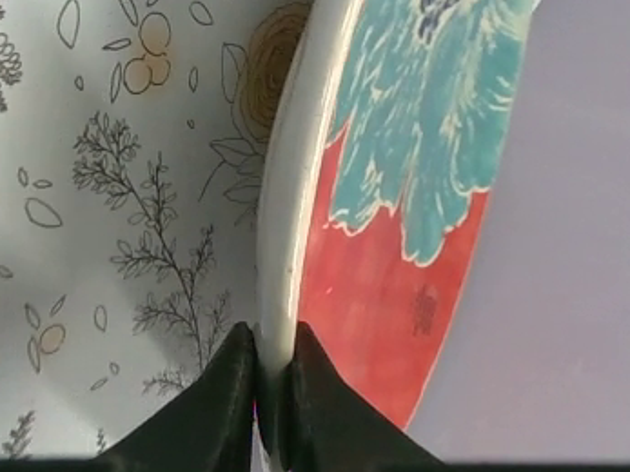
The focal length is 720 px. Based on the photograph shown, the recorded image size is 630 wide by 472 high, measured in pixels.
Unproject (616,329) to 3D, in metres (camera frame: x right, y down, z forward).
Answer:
(0.124, 0.039, 0.300)

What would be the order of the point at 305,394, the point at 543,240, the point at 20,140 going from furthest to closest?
the point at 543,240
the point at 20,140
the point at 305,394

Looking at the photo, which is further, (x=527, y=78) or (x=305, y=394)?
(x=527, y=78)

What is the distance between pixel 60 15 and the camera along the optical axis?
0.426 ft

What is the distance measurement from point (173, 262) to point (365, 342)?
7.9cm

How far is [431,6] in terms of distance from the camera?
200 millimetres

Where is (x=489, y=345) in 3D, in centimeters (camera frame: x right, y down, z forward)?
(7.4, 4.7, 30.7)

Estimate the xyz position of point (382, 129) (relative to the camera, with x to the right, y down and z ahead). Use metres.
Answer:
(0.019, -0.030, 0.201)

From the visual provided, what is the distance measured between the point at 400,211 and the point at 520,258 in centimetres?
11.4

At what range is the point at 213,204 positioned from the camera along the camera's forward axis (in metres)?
0.191

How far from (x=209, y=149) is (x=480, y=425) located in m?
0.173

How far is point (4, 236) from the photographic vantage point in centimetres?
13.8

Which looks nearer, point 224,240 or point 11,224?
point 11,224

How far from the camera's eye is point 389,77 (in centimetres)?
19.2

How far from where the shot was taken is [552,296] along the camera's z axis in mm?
313

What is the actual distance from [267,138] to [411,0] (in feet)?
0.172

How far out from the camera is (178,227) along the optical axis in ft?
0.597

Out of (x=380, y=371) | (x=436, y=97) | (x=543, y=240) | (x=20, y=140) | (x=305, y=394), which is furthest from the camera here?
(x=543, y=240)

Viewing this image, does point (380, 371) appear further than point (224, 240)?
Yes

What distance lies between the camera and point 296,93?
126mm

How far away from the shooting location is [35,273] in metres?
0.148

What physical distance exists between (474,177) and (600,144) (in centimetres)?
10.0

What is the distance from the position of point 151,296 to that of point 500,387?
170 mm
